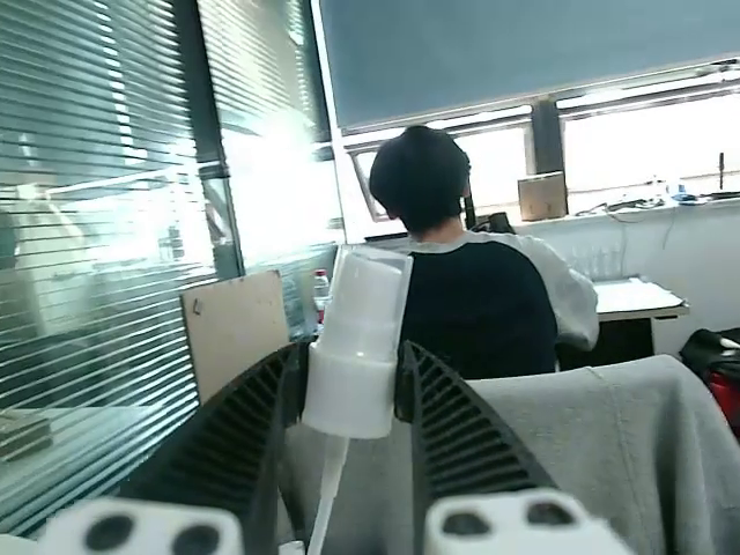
The distance from the camera to the spot at [21, 86] comes out to 0.780 m.
The distance from the camera to the spot at [244, 448] comes out to 0.092 m.
The distance from the camera to the spot at [550, 111] comes out to 2.263 m.
The distance from the camera to the spot at [387, 311] comes out to 0.136 m.
The distance from the camera to the spot at [275, 131] comes out to 1.579 m.
